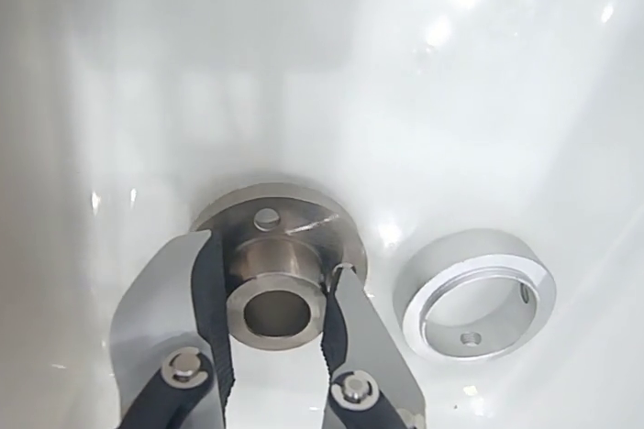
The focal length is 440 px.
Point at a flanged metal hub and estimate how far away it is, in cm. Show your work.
Position in the image: (285, 236)
Edges: (260, 185), (314, 338)
Size in pixels = √((314 - 260)² + (338 - 185)²) = 162 px
True size ≈ 4.8 cm
Depth = focal length · true size / size in pixels = 440 · 4.8 / 162 = 13.0 cm
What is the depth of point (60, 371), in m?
0.145
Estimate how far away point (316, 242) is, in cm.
12.5
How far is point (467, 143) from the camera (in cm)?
12.0
